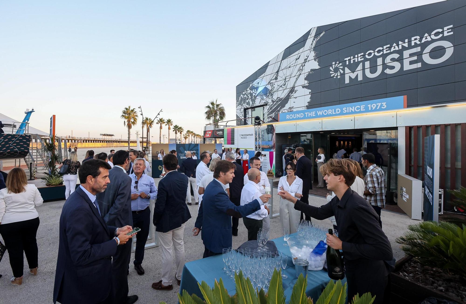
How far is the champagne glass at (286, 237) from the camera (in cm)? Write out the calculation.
Opposite edges: (286, 228), (286, 245)
True size ≈ 21.5 cm
Size in the image = 245 − 228 = 17 px
Focal length ≈ 230 px
Depth = focal length × true size ÷ size in the image = 230 × 21.5 ÷ 17 = 290.9 cm
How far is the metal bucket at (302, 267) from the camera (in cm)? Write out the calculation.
Opposite edges: (297, 257), (297, 277)
True size ≈ 17.6 cm
Size in the image = 277 − 257 = 20 px
Depth = focal length × true size ÷ size in the image = 230 × 17.6 ÷ 20 = 202.4 cm
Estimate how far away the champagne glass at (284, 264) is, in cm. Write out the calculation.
Opposite edges: (284, 254), (284, 278)
True size ≈ 22.8 cm
Size in the image = 278 − 254 = 24 px
Depth = focal length × true size ÷ size in the image = 230 × 22.8 ÷ 24 = 218.5 cm
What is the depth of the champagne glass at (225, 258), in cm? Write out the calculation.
Opposite edges: (226, 248), (226, 270)
True size ≈ 21.4 cm
Size in the image = 270 − 248 = 22 px
Depth = focal length × true size ÷ size in the image = 230 × 21.4 ÷ 22 = 223.7 cm
